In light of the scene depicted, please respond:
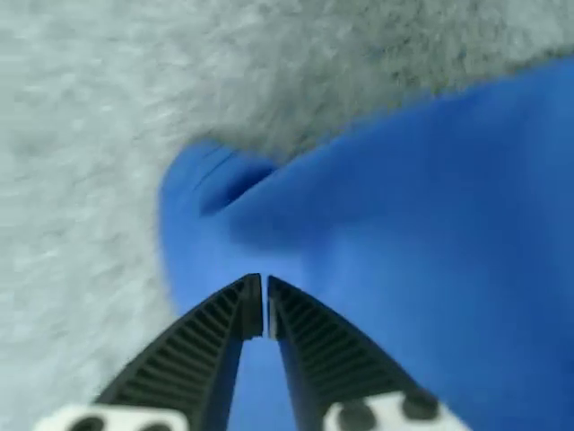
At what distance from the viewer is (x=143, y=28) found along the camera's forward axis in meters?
0.156

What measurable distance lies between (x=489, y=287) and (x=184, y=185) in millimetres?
131

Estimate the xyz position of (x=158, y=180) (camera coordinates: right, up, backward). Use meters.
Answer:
(-0.052, 0.014, -0.165)

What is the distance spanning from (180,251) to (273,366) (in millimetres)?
62

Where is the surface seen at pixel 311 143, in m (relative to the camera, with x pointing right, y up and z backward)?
(0.010, 0.028, -0.157)

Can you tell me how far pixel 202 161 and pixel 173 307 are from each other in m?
0.064

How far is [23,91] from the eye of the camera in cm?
16.5

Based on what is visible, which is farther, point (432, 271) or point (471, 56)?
point (432, 271)

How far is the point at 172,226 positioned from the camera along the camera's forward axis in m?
0.166

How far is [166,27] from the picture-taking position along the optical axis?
0.510 ft

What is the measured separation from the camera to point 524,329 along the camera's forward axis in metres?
0.171

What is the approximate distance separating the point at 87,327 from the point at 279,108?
12.6 cm

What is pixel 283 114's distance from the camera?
0.157 meters

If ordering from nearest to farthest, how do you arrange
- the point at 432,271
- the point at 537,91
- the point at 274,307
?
the point at 274,307 < the point at 537,91 < the point at 432,271

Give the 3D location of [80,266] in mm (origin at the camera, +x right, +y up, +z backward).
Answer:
(-88, -21, -174)

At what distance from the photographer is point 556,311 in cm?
16.5

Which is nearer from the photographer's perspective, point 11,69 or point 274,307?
point 274,307

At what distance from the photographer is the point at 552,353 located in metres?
0.171

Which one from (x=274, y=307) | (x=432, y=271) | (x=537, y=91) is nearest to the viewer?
(x=274, y=307)

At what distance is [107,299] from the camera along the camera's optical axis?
0.576ft

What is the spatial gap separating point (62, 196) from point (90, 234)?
0.064 feet
